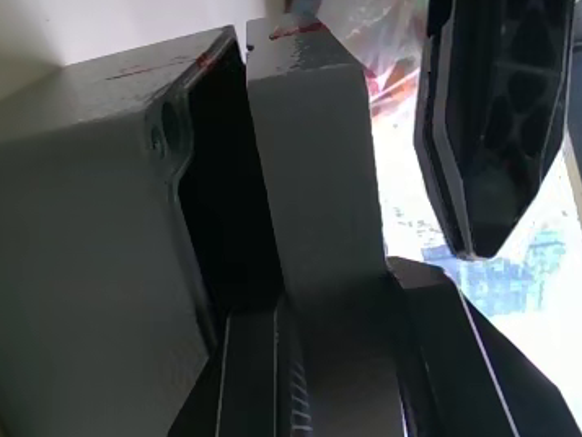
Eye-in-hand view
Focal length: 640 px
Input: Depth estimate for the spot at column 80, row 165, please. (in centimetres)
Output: Maybe 8.1 cm.
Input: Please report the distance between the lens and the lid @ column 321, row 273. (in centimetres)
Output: Somewhere near 9.1 cm.
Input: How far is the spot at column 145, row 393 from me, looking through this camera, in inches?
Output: The camera is 3.7 in from the spot at column 145, row 393.
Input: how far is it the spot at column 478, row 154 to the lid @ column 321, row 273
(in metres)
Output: That's roughly 0.051 m.
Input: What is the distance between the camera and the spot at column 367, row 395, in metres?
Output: 0.097 m.
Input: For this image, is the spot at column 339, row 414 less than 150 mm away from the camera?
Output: yes
